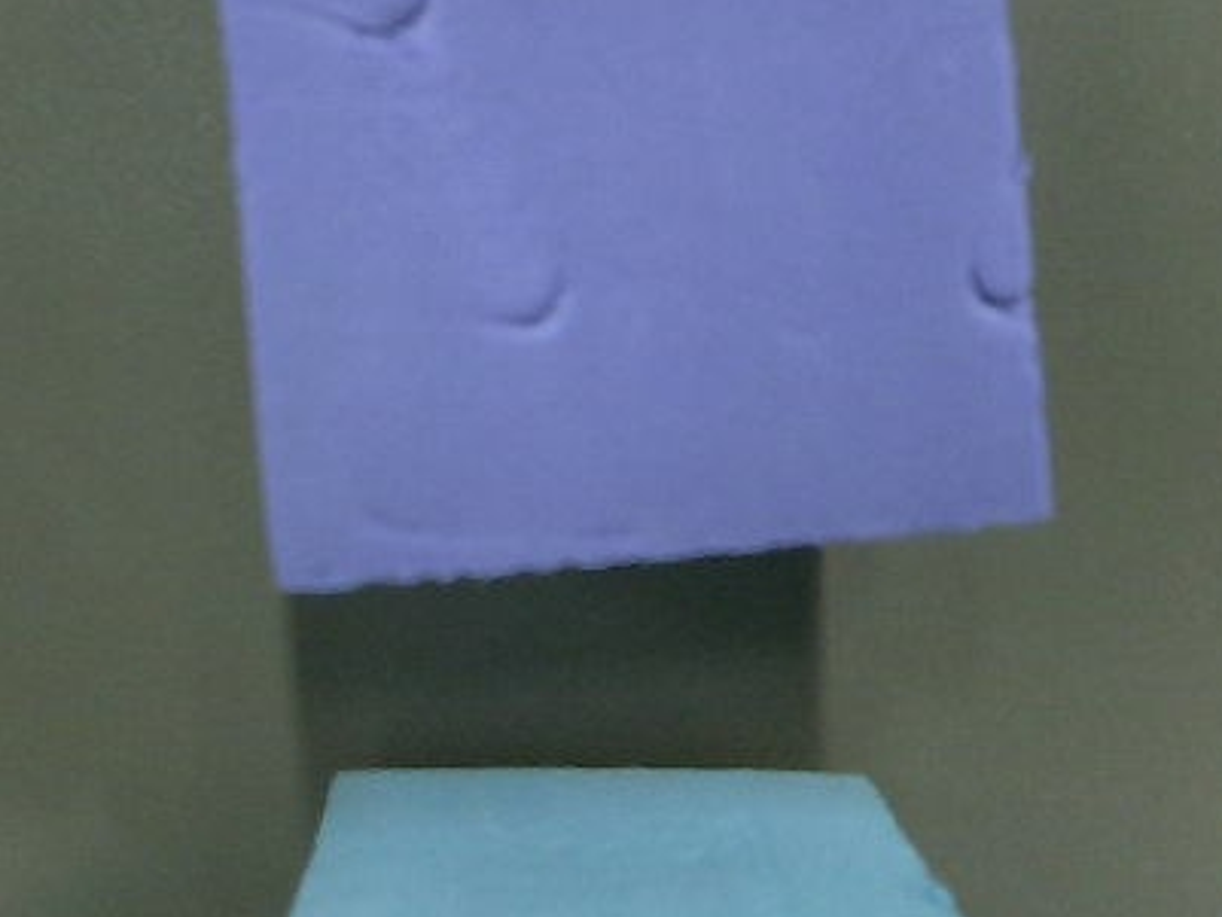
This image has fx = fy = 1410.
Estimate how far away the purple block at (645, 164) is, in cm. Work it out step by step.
Real size: about 6.0 cm
Edge pixels: (238, 202), (1018, 131)
Size in the image = sqrt((1018 - 238)^2 + (202 - 131)^2) = 783 px
Distance from the camera = focal length * real size / size in the image = 1410 * 6.0 / 783 = 10.8 cm
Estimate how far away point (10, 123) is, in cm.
16.5
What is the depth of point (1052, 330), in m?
0.173
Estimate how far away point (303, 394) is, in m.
0.107
